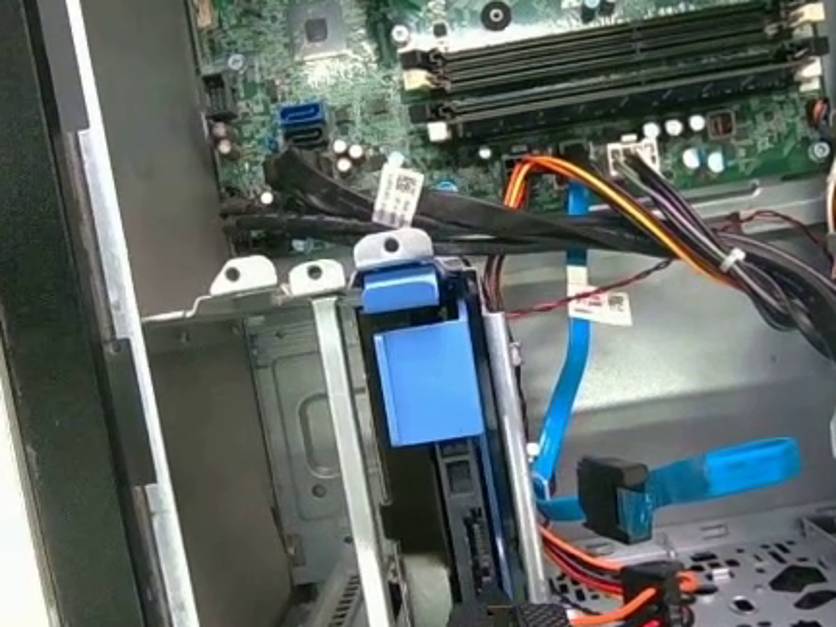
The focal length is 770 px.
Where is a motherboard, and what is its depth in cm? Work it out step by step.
Pixel: (447, 26)
Edges: (196, 39), (819, 23)
Size in pixels = sqrt((819 - 196)^2 + (39 - 23)^2) = 623 px
Actual size: about 24.2 cm
Distance from the camera = focal length * actual size / size in pixels = 770 * 24.2 / 623 = 29.9 cm
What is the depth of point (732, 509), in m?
0.337
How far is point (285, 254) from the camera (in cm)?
31.6
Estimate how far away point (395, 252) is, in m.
0.170
